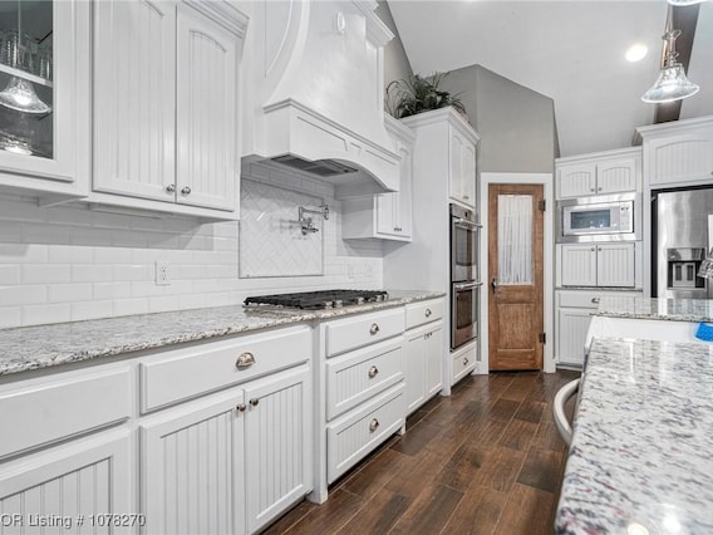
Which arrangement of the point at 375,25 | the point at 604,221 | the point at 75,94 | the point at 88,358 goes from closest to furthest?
the point at 88,358 < the point at 75,94 < the point at 375,25 < the point at 604,221

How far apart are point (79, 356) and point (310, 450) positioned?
1.14 metres

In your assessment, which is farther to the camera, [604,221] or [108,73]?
[604,221]

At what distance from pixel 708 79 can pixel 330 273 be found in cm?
409

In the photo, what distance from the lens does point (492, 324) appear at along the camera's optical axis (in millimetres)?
4051

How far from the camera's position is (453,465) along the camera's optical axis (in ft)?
7.18

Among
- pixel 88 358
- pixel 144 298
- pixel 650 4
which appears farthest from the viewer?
pixel 650 4

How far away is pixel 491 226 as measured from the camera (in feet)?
13.4

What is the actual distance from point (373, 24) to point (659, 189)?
125 inches

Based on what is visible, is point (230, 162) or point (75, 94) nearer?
point (75, 94)

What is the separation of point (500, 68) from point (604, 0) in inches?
38.4

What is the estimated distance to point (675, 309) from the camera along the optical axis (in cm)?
184

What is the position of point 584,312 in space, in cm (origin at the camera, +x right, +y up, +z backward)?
(239, -47, -405)

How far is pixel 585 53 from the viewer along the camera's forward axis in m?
3.78

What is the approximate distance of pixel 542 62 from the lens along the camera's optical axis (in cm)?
392

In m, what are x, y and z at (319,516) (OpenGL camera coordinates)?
(-0.17, -1.12, -1.73)

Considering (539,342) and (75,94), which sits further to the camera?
(539,342)

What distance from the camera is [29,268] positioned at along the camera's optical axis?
4.62 ft

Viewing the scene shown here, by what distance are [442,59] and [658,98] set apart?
2.29 metres

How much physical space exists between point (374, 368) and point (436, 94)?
8.82 ft

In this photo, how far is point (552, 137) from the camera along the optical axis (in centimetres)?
419

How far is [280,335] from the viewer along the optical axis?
163 cm

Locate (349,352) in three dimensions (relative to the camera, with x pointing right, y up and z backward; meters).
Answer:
(-0.04, -0.44, -2.00)
